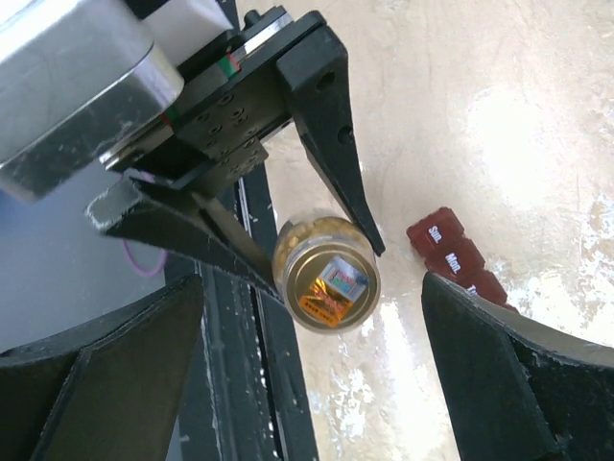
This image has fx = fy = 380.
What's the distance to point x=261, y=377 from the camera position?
36.4cm
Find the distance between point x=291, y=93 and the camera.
12.2cm
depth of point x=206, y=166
16.6cm
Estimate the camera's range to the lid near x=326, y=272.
14.9cm
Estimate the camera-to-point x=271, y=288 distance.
18.9cm
